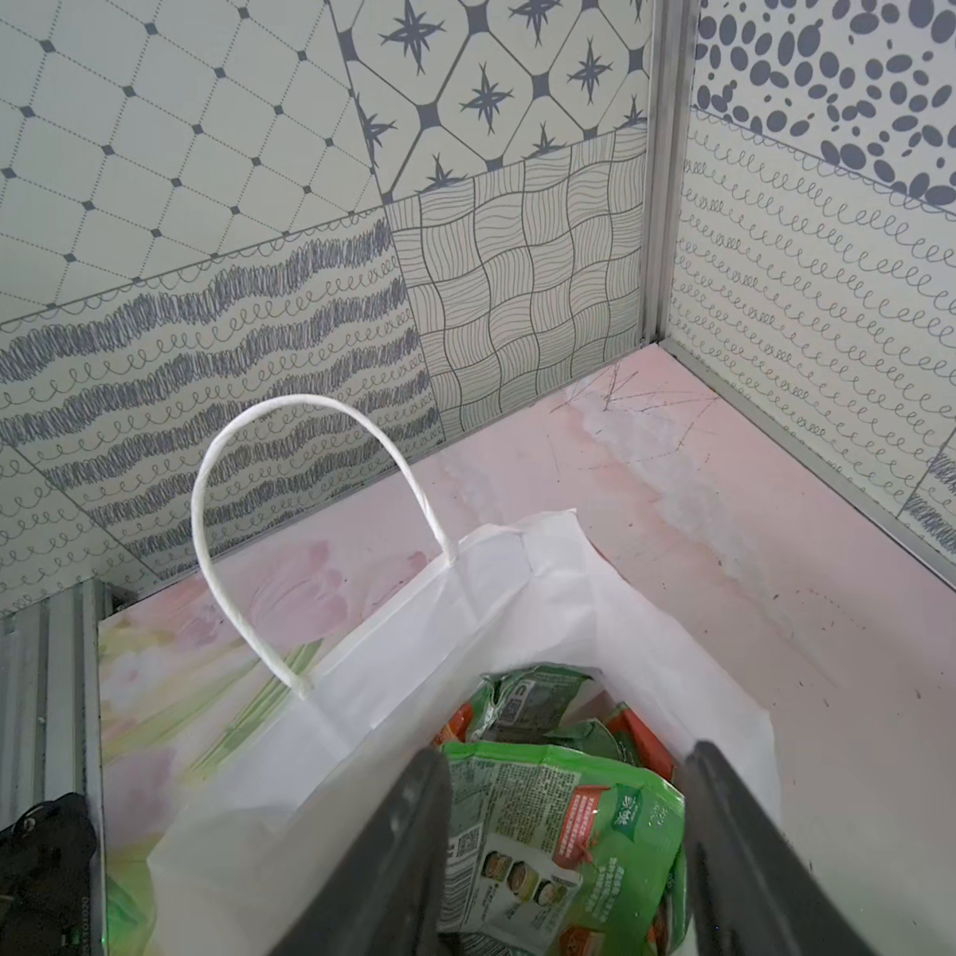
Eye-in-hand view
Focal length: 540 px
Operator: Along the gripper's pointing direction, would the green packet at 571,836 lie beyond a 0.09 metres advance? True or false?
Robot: true
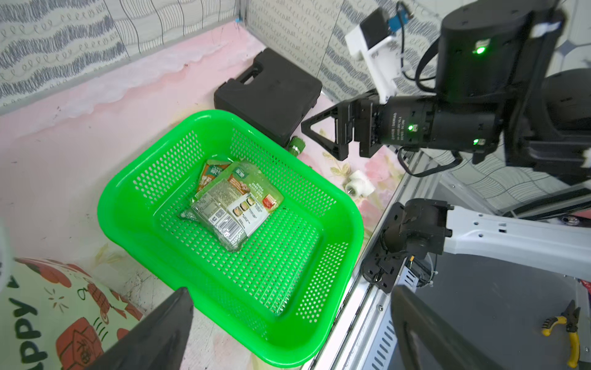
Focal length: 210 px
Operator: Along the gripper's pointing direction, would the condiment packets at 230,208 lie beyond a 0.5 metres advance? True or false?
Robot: false
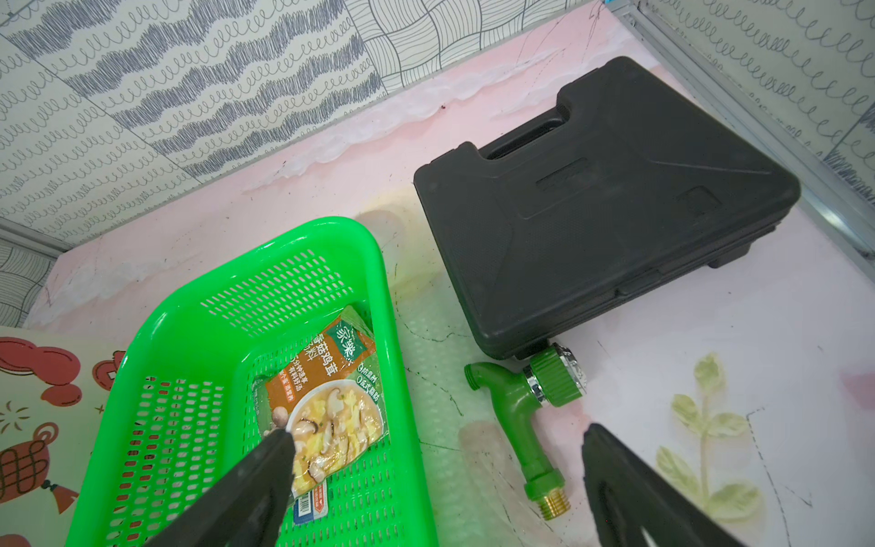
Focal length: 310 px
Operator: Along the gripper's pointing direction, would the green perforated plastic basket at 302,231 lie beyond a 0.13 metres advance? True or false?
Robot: true
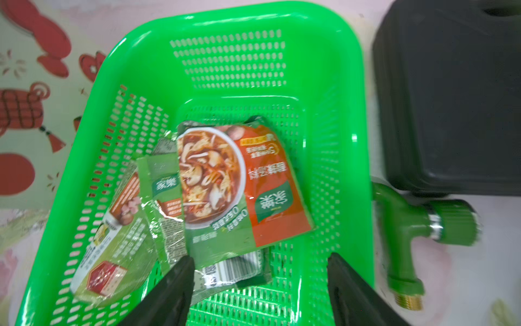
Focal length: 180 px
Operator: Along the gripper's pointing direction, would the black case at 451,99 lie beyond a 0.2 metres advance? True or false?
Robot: false
